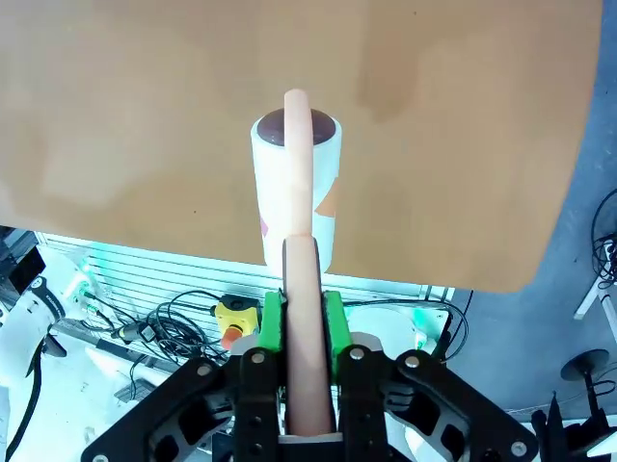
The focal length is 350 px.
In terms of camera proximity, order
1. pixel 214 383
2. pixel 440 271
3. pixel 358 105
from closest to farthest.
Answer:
1. pixel 214 383
2. pixel 358 105
3. pixel 440 271

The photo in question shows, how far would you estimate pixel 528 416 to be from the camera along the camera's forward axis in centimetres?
194.2

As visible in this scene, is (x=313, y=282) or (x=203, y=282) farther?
(x=203, y=282)

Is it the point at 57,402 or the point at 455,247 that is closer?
the point at 455,247

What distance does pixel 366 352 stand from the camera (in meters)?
0.109

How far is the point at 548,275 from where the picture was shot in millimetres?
1326

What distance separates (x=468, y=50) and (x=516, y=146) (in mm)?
112

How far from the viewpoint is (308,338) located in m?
0.123

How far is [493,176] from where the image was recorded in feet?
1.094

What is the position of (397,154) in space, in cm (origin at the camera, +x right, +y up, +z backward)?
(9.2, 8.7, -34.7)

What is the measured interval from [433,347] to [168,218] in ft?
1.703

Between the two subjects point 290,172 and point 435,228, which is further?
point 435,228

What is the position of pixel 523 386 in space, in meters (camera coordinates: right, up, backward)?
(1.402, -0.966, -1.818)

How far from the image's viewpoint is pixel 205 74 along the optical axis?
1.107 feet

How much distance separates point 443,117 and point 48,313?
2.989 ft

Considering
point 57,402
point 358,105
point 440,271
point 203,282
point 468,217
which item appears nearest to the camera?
point 358,105

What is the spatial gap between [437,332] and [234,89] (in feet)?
1.755

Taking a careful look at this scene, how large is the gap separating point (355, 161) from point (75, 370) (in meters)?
3.482

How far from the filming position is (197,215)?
45.8 cm

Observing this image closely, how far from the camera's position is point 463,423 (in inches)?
3.19

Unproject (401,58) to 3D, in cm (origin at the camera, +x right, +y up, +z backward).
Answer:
(8.7, 16.9, -28.8)

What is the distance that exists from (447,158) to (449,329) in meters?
0.427

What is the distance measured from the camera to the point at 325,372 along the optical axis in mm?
113
